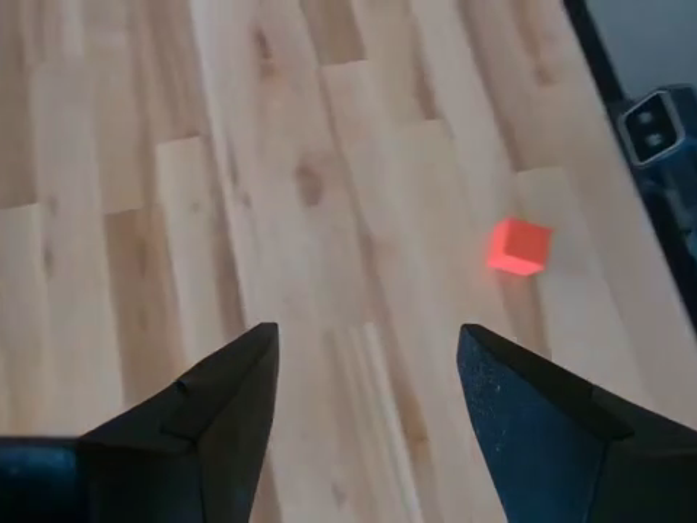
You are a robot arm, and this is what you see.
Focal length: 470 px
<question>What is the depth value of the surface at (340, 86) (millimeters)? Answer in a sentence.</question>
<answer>From the viewpoint of this photo, the surface at (340, 86) is 373 mm away.</answer>
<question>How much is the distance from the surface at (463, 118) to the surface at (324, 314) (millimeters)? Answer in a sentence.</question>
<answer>The vector from the surface at (463, 118) to the surface at (324, 314) has a length of 191 mm.</answer>
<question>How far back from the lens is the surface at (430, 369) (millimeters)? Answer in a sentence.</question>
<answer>The camera sees the surface at (430, 369) at a depth of 323 mm.</answer>
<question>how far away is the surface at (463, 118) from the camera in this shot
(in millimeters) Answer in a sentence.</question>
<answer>Measured from the camera, the surface at (463, 118) is 375 mm away.</answer>
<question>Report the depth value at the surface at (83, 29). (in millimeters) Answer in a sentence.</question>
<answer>The surface at (83, 29) has a depth from the camera of 367 mm.</answer>
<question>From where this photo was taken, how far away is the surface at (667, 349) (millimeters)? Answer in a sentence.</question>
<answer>The camera depth at the surface at (667, 349) is 342 mm.</answer>
